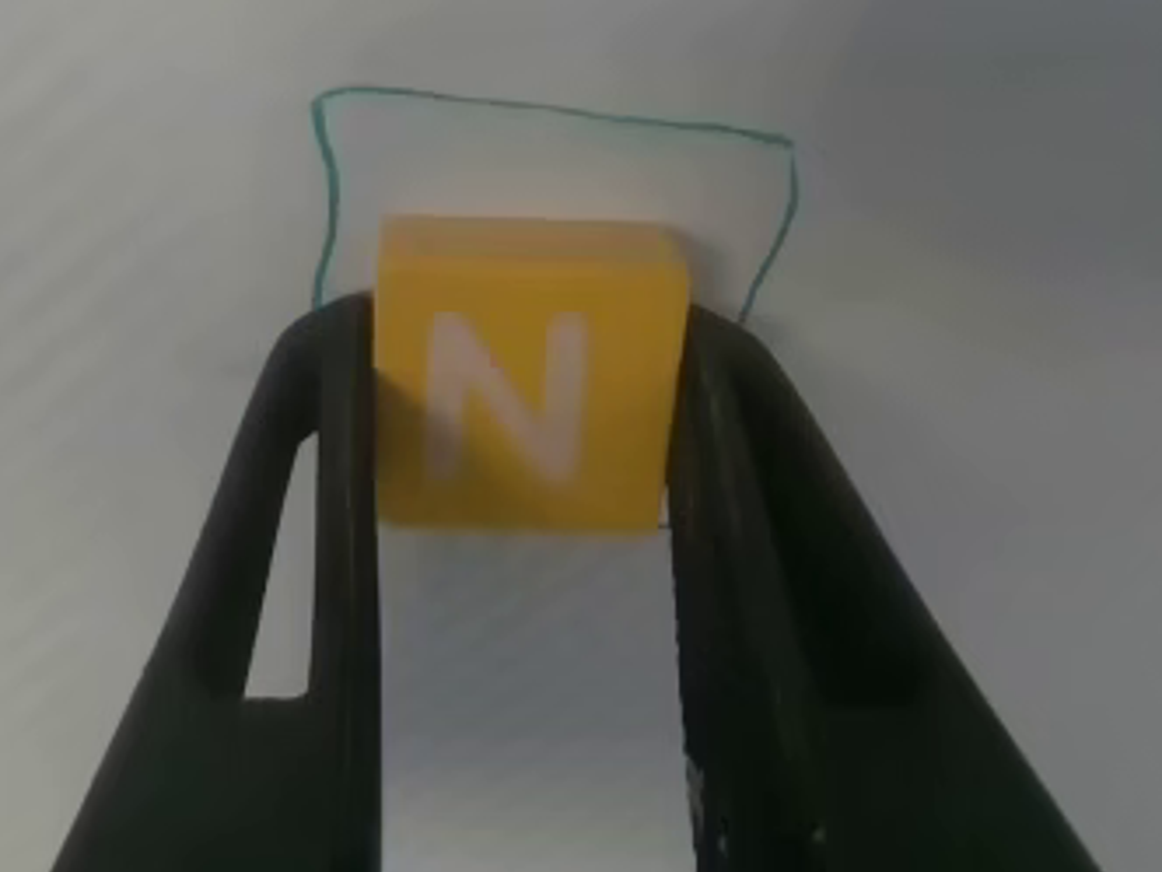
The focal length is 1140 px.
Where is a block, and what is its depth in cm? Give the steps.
Pixel: (530, 309)
Opposite edges: (525, 526), (534, 222)
Apparent size = √((534 - 525)² + (526 - 222)²) = 304 px
Actual size ≈ 3.1 cm
Depth = focal length · actual size / apparent size = 1140 · 3.1 / 304 = 11.6 cm
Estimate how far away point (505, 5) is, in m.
0.111
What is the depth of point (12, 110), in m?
0.114
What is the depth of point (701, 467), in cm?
9.8
